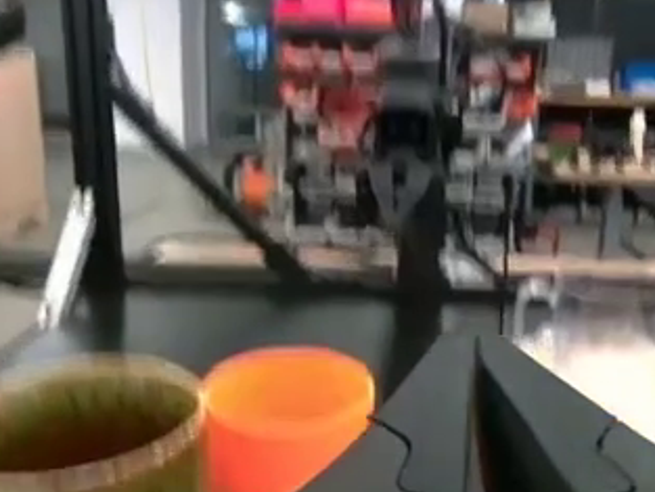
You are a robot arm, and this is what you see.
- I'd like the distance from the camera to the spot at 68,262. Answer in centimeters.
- The spot at 68,262 sits about 72.4cm away.
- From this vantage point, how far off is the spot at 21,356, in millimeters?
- The depth is 613mm.
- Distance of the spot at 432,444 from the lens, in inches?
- It's roughly 2.7in from the lens.
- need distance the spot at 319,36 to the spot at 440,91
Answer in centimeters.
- They're about 196.5cm apart.
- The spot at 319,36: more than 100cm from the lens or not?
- yes
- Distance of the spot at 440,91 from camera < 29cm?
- no
